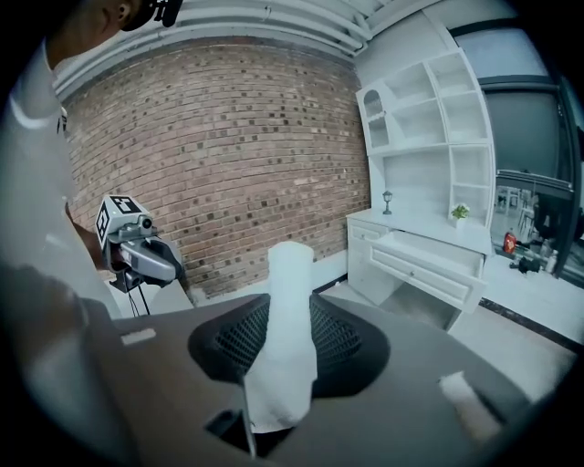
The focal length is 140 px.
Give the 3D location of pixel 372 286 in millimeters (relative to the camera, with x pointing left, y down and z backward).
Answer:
(-688, 491, -1047)

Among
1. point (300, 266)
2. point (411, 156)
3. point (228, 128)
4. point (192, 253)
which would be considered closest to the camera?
point (300, 266)

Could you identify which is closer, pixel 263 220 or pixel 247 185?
pixel 247 185

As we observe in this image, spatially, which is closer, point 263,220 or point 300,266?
point 300,266

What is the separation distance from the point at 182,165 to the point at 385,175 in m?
1.791

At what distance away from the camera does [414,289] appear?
105.9 centimetres

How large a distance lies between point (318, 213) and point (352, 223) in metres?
0.299

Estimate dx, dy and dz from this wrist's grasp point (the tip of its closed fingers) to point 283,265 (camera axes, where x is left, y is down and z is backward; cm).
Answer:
(0.1, -2.3, -0.6)

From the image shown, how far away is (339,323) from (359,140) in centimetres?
163.0

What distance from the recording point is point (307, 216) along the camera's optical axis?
1.145 meters

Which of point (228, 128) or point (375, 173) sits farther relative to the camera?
point (375, 173)

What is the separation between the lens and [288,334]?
98mm

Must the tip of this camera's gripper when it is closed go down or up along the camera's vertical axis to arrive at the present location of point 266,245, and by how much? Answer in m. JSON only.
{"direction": "down", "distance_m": 0.069}

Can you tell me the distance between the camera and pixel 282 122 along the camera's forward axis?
878 millimetres

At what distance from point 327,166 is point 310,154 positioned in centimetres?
18.4

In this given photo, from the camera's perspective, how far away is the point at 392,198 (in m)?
1.260

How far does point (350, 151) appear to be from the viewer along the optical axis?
1179 millimetres

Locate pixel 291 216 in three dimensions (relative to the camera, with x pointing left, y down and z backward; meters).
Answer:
(0.013, -0.108, -1.085)

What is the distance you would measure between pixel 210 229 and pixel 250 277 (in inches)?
19.36

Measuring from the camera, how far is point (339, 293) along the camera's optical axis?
128.9 cm

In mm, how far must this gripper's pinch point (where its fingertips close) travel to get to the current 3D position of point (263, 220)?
926

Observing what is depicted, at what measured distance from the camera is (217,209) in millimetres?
852

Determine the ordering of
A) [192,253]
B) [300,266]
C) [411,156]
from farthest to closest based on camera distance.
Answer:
[411,156] → [192,253] → [300,266]

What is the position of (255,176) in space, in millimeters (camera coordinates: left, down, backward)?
(264, -373, -903)

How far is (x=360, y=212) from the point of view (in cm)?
117.5

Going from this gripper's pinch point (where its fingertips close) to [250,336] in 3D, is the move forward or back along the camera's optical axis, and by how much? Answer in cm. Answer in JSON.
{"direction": "back", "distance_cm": 2.6}

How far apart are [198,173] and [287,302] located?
981mm
